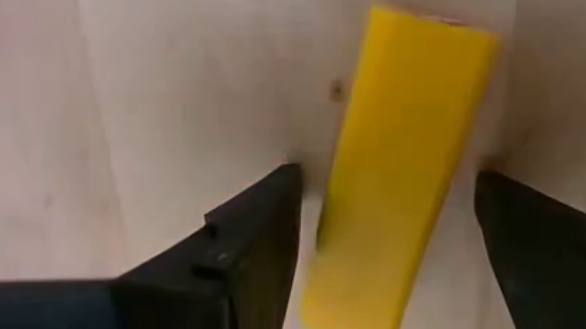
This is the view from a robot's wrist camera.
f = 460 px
Q: From where the fingers are now, what move reaches the yellow block at (425, 60)? Give all three directions. (Unit: centimetres) A rough figure will do. Answer in JSON. Count left and down and forward as positive.
A: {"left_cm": 0, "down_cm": -3, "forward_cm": -1}
